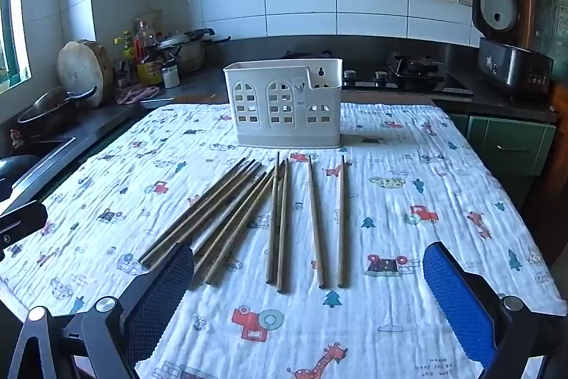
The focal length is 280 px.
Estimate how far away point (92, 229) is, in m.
0.319
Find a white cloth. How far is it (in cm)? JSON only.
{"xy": [402, 370], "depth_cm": 17.1}
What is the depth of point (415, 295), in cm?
23.3
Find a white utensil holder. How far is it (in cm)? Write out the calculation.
Location: (284, 103)
Opposite edges: (230, 103), (340, 103)
Size in pixels = 340 - 230 = 110 px
Actual size ≈ 18.9 cm
Distance = focal length · actual size / size in pixels = 280 · 18.9 / 110 = 48.1 cm
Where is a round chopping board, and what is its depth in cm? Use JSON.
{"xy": [83, 64], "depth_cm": 78.5}
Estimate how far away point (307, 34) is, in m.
1.225
